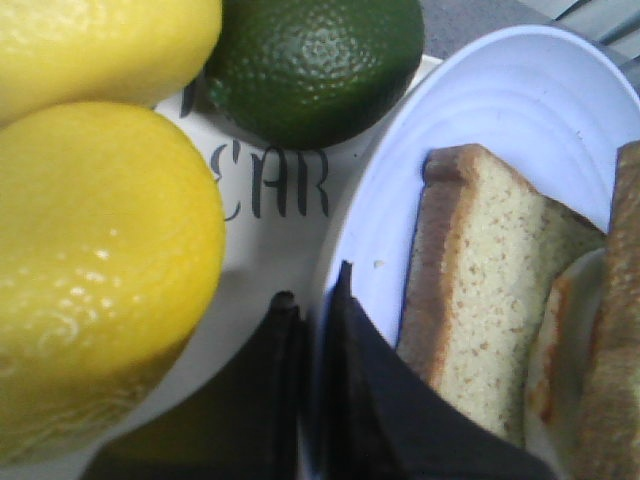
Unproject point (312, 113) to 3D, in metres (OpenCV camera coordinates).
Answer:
(-0.003, -0.035, 0.163)

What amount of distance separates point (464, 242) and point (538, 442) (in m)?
0.076

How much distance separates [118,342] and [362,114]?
0.108m

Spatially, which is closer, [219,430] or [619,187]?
[219,430]

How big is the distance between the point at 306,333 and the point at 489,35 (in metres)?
0.105

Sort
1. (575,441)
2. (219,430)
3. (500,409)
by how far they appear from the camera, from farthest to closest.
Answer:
(500,409) > (575,441) > (219,430)

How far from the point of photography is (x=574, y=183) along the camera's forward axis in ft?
0.741

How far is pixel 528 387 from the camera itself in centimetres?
18.0

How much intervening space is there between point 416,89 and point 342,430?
0.090 metres

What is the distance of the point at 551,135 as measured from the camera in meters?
0.213

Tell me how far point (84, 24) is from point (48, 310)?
59 millimetres

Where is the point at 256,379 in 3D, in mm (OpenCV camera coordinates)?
(-10, 26, 80)

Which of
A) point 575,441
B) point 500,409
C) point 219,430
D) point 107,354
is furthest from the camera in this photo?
point 500,409

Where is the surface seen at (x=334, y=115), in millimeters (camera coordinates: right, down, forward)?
(5, -34, 165)

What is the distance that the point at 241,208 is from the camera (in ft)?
0.580

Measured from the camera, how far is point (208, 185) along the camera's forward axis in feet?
0.370

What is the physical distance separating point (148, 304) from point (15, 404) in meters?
0.028

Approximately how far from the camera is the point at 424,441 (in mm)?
63

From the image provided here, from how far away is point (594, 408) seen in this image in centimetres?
14.4

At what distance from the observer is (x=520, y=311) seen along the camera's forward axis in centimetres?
17.8

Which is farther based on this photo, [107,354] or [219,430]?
[107,354]

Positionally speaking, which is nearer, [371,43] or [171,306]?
[171,306]

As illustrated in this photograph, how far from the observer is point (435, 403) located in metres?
0.074
